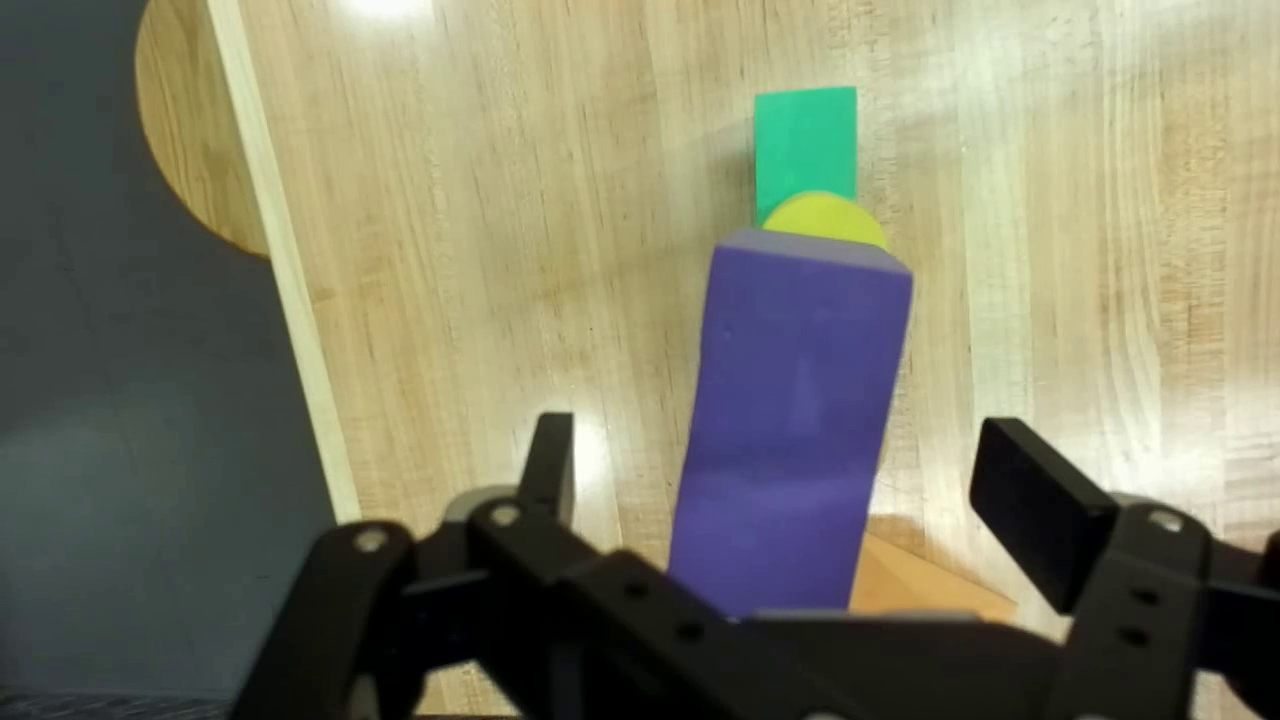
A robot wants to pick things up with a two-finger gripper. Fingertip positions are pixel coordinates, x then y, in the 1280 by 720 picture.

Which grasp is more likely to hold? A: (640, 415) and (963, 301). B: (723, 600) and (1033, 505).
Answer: A

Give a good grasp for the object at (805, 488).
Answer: [[658, 374], [921, 423]]

